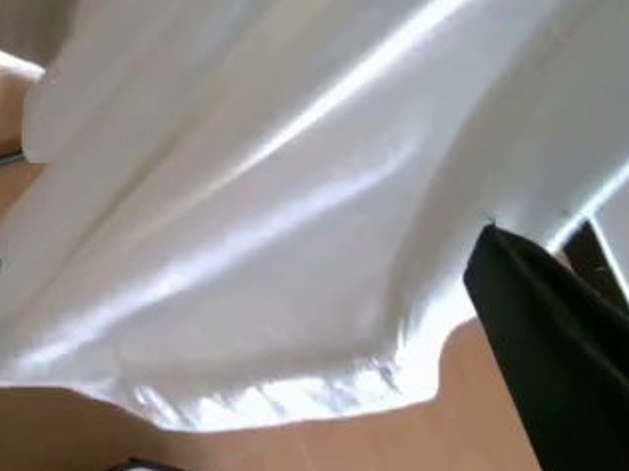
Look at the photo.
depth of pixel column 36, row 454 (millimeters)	1014
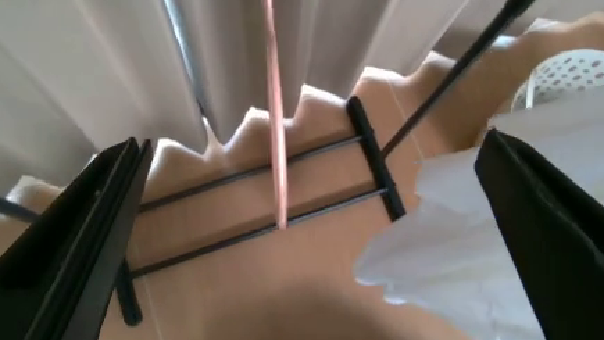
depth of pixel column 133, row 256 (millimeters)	1173
